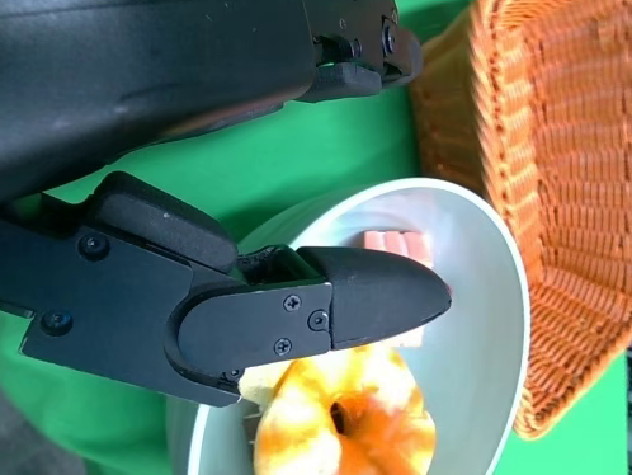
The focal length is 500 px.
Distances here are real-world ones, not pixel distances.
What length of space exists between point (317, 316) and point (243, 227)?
168mm

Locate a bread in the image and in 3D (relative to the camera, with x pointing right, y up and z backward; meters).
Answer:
(344, 460), at (0.012, -0.096, -0.216)

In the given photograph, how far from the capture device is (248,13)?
77 millimetres

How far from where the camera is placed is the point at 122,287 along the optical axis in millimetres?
84

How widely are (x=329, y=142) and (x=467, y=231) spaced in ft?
0.312

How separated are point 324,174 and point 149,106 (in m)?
0.226

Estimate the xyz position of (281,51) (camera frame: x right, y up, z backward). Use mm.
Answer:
(-6, 31, -83)

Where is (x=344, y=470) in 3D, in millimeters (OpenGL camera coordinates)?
(12, -99, -213)

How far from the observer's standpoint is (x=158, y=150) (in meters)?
0.233

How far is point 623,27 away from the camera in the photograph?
32.3cm

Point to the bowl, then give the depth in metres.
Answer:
(490, 302), 0.266 metres

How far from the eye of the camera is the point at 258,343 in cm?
10.0

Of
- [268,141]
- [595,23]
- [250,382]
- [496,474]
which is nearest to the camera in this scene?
[250,382]

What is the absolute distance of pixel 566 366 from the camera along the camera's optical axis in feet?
1.158

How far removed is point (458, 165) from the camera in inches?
11.14

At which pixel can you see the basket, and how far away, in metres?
[572, 149], 0.376 metres

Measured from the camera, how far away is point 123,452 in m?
0.249

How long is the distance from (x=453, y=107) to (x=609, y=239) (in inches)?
8.15

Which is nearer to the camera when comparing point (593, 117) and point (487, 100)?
point (487, 100)

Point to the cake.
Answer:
(401,244)

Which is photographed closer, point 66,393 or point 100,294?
point 100,294
